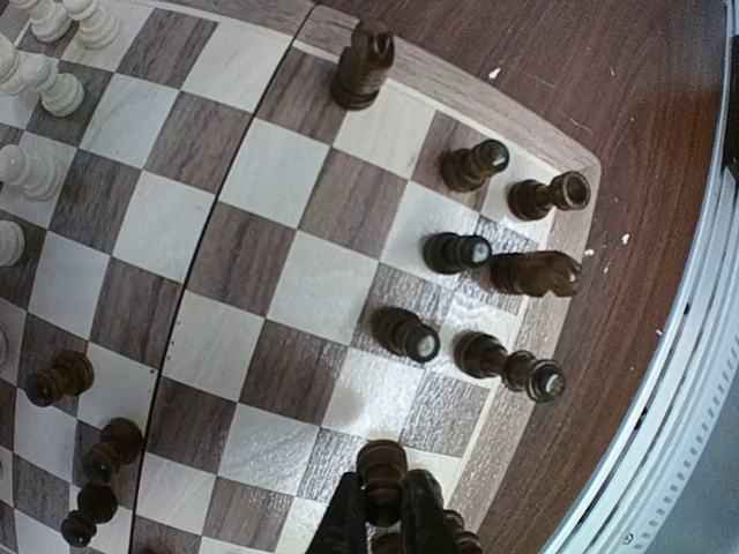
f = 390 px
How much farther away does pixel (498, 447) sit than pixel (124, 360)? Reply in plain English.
With pixel (124, 360) set to zero depth, pixel (498, 447) sits at 3.7 cm.

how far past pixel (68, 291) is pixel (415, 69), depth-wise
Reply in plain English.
Compared with pixel (68, 291), pixel (415, 69) is farther from the lens by 2.6 cm.

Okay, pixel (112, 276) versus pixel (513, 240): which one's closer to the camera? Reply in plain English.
Between pixel (112, 276) and pixel (513, 240), the one that comes first in depth is pixel (112, 276).

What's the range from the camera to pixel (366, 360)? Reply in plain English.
In this image, the depth of pixel (366, 360) is roughly 13.2 cm.

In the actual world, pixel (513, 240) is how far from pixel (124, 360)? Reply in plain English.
The distance of pixel (513, 240) from pixel (124, 360) is about 14.8 cm.

